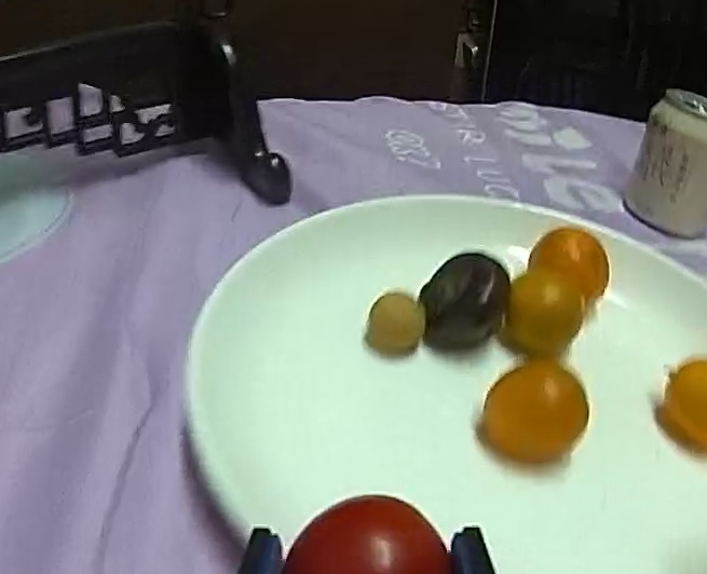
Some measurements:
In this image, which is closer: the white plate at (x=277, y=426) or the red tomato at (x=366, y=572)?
red tomato
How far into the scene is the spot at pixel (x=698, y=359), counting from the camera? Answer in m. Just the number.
0.250
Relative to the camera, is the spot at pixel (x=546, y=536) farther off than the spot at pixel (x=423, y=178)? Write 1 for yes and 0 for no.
0
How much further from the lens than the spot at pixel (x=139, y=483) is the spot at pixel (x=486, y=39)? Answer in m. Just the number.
0.831
